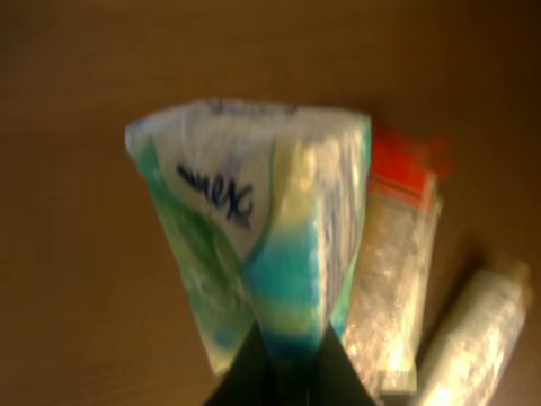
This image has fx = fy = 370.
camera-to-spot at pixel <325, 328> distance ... 7.9 cm
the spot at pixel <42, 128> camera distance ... 33.3 cm
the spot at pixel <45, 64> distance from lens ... 33.7 cm
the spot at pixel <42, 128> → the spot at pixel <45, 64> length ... 5.8 cm
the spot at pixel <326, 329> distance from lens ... 7.8 cm
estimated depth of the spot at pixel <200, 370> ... 34.9 cm
